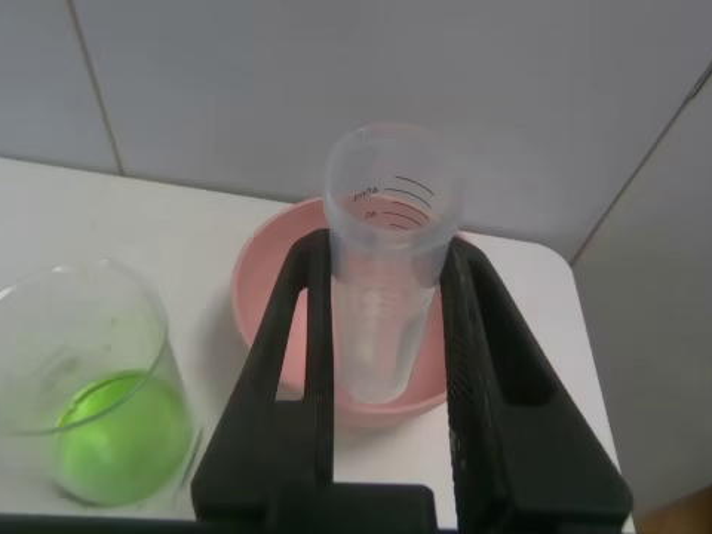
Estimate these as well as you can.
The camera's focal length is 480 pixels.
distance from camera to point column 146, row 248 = 358 mm
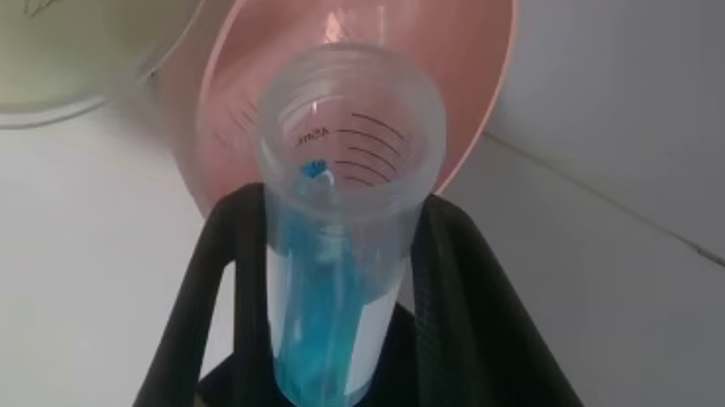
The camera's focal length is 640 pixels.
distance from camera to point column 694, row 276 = 396 mm
